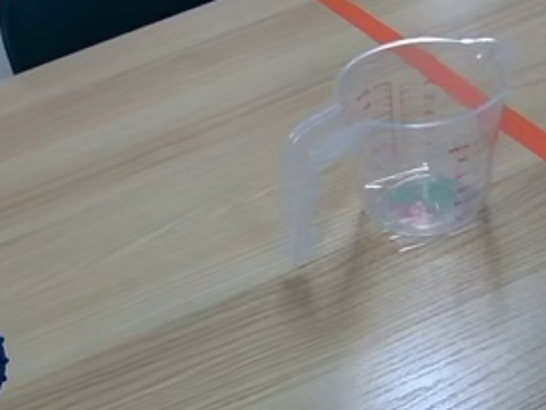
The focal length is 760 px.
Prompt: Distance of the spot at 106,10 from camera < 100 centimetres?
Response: Yes

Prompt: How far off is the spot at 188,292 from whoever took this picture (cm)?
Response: 44.0 centimetres

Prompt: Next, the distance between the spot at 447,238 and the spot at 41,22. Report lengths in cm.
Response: 47.2 centimetres

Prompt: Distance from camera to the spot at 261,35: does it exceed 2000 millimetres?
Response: No

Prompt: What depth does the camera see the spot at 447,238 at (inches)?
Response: 17.4 inches

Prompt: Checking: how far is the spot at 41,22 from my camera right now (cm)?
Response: 73.1 centimetres

